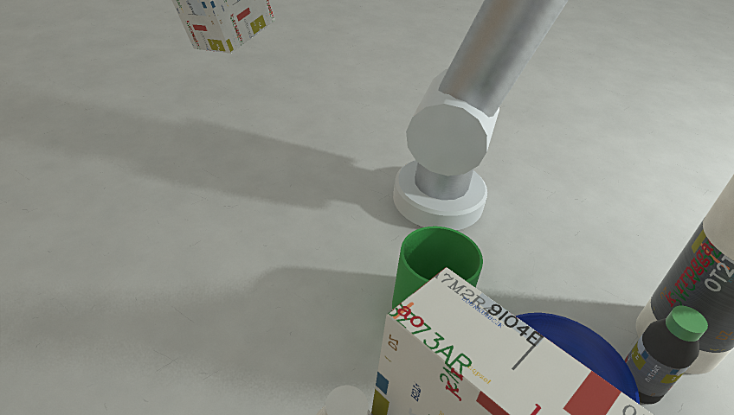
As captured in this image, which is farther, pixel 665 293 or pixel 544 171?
pixel 544 171

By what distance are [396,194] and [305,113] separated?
276 mm

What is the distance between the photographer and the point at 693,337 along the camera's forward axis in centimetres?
45.8

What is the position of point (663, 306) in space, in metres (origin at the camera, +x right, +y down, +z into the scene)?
(0.309, 0.103, 0.539)

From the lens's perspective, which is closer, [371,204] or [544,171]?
[371,204]

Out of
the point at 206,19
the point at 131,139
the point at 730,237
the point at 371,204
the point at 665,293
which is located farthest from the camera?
the point at 131,139

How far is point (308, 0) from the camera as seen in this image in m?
1.296

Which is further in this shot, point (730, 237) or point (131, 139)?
point (131, 139)

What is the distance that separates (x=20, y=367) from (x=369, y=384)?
338 millimetres

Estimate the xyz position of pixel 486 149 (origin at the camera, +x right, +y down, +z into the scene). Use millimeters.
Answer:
(137, -67, 597)

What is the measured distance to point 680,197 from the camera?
2.571 feet

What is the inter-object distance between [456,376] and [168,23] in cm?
108.3

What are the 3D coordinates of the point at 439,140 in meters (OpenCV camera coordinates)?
(0.085, -0.079, 0.610)

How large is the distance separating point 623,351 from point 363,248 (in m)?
0.316

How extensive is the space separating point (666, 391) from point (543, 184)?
1.156ft

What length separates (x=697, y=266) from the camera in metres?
0.492

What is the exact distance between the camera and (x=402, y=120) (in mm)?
895

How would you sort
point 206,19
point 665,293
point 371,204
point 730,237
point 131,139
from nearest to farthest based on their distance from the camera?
1. point 730,237
2. point 665,293
3. point 206,19
4. point 371,204
5. point 131,139

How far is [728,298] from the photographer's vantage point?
47.7 cm

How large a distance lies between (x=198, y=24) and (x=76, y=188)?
0.935ft

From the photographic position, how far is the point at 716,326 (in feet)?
1.639

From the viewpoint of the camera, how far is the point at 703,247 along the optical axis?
1.590 ft

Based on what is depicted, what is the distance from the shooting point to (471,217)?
2.242ft
